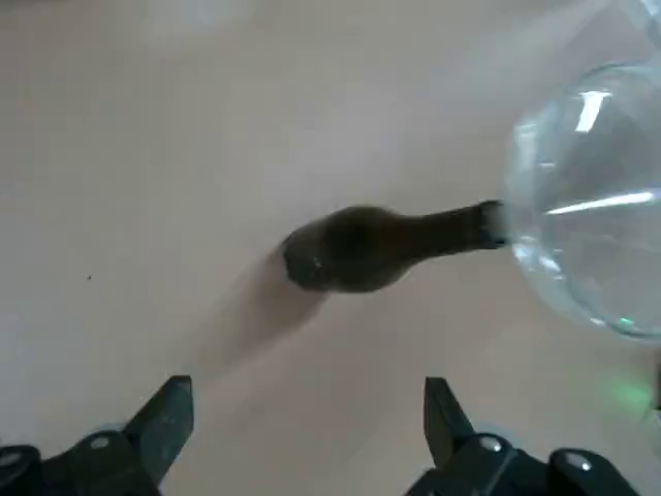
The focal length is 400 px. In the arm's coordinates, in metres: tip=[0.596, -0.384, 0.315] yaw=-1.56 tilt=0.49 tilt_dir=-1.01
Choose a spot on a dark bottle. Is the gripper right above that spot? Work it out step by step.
Dark bottle: pixel (356, 250)
Going straight down, the gripper lands at: (212, 330)
Gap right in the image ≈ 0.099 m
Gap up in the image ≈ 0.076 m
Image right, in the arm's axes = (cos(yaw), sin(yaw)) = (cos(-1.56), sin(-1.56)) = (0.011, -1.000)
Image up, in the arm's axes = (-sin(yaw), cos(yaw)) = (1.000, 0.011)
Move = gap right * image right + gap up * image up = 0.099 * (0.011, -1.000) + 0.076 * (1.000, 0.011) = (0.077, -0.098) m
New position = tip + move = (0.596, -0.384) + (0.077, -0.098) = (0.673, -0.482) m
Length of the move = sqrt(0.077^2 + (-0.098)^2) = 0.125 m
Lined up (within 0.02 m)? 0.125 >= 0.02, so no
